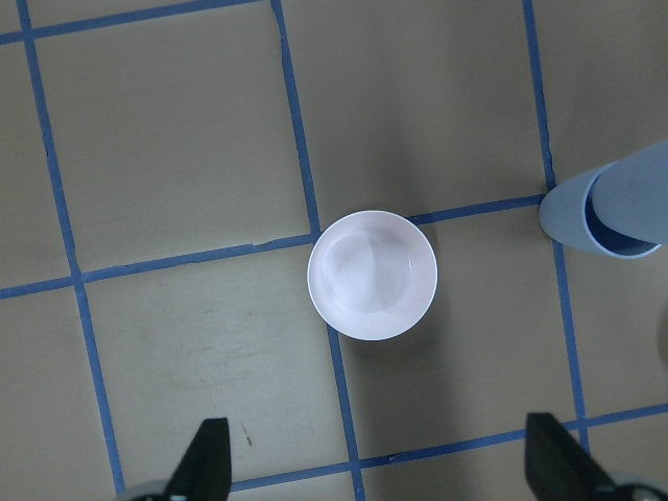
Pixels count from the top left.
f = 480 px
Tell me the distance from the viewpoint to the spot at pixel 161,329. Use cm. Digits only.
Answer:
48.8
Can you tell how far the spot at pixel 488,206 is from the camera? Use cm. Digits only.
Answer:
48.9
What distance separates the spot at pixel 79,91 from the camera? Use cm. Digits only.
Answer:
46.9
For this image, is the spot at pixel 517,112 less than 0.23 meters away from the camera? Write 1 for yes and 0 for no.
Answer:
0
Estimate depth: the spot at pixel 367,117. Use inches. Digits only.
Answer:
18.9
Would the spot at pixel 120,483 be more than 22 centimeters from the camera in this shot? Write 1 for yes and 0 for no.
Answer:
1
